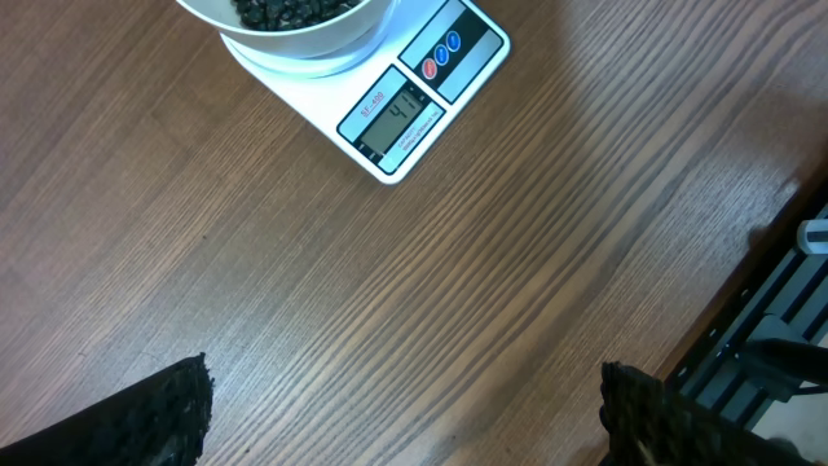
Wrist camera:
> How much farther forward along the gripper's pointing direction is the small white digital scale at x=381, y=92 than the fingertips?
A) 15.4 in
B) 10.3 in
B) 10.3 in
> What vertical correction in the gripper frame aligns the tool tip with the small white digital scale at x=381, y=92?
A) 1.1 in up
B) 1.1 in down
A) 1.1 in up
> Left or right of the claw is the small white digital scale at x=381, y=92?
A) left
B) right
A) left
